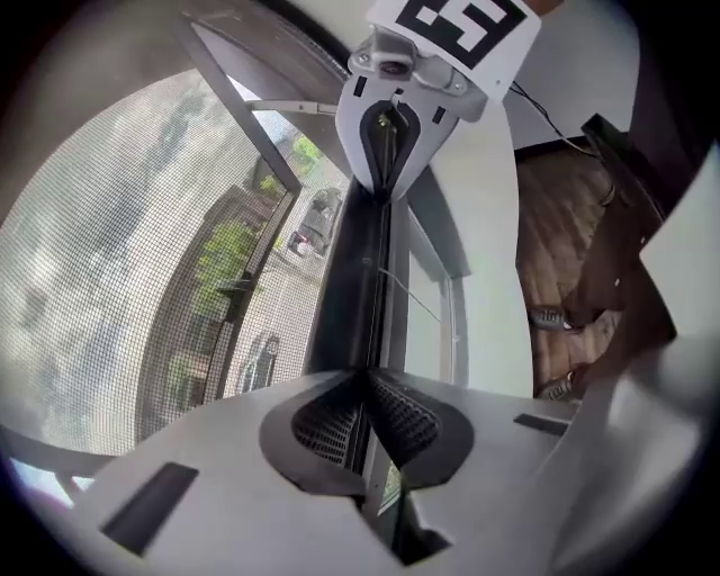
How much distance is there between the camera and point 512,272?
72.0cm

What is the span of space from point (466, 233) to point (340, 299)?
70.8 cm

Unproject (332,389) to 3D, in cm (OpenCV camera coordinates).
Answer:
(-1.4, 5.4, 8.0)

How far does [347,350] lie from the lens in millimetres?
116

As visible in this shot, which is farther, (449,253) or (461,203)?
(449,253)

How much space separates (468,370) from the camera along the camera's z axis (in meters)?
0.693

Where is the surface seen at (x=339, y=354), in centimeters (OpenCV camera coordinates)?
(-1.4, 4.8, 11.3)

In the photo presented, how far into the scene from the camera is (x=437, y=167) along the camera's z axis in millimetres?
409

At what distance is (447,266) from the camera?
0.841 meters

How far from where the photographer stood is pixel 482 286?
2.653ft

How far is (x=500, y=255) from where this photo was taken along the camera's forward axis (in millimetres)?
690

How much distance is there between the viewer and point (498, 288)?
2.441ft

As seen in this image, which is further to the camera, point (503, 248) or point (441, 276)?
point (441, 276)

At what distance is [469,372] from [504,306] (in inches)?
14.61

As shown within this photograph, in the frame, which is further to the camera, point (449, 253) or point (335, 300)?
point (449, 253)

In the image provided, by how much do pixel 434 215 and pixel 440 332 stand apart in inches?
22.62

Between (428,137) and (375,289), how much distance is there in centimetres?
13.3
